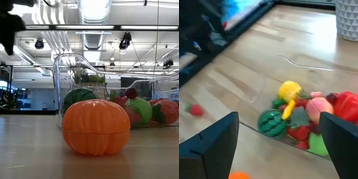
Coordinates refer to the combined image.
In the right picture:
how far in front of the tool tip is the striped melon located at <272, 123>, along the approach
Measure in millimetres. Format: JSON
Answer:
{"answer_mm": 182}
